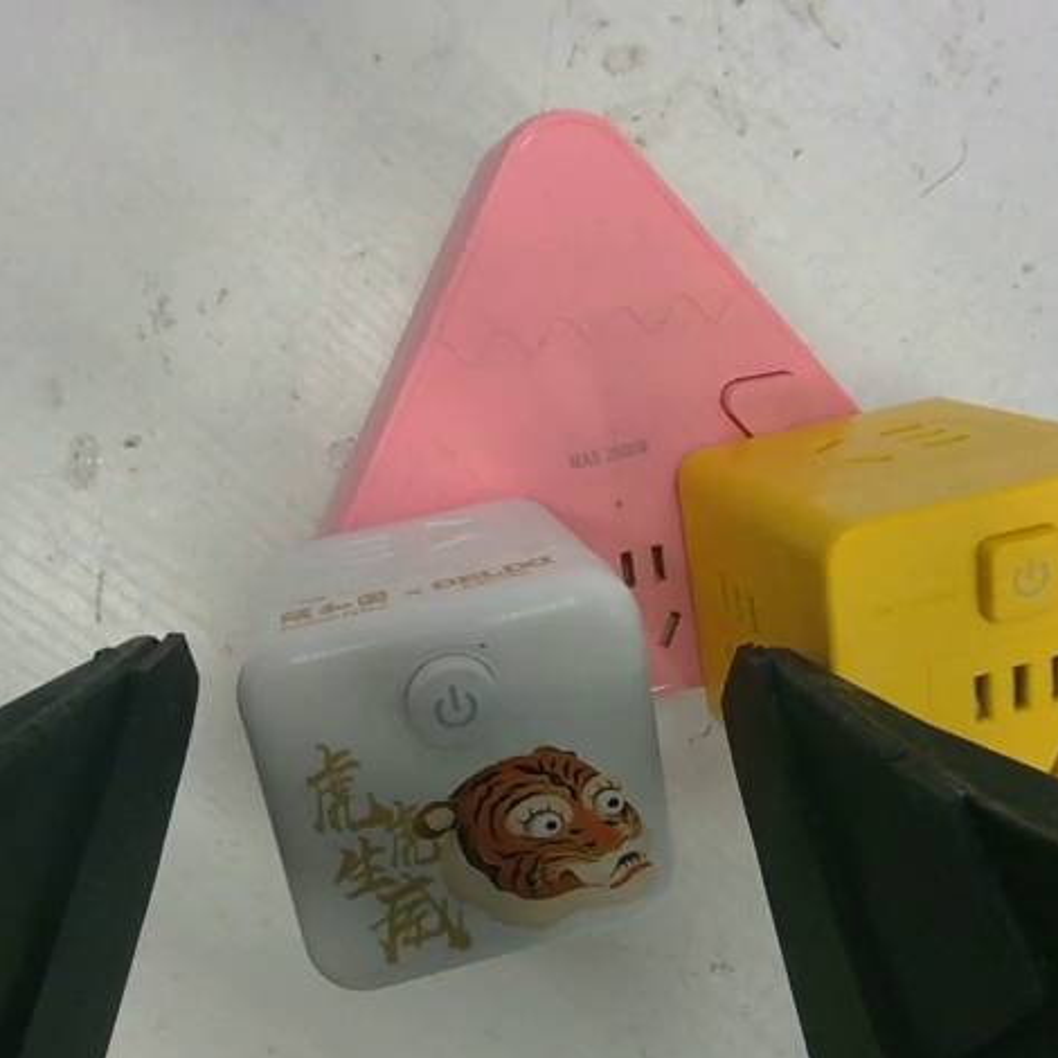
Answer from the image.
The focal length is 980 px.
Prompt: Which way should the yellow cube socket at (937, 541) be pushed to move it toward the middle of the photo, left or right?
Response: Left.

Prompt: A mislabeled point sits on the yellow cube socket at (937, 541) although it was supposed to mark the white cube socket at (446, 710). Is the mistake an offset to the left or right?
Response: Right.

Prompt: With scissors working down from the picture's top, which of the round cartoon-animal sticker at (541, 831) or the yellow cube socket at (937, 541) do they reach first?
Response: The yellow cube socket.

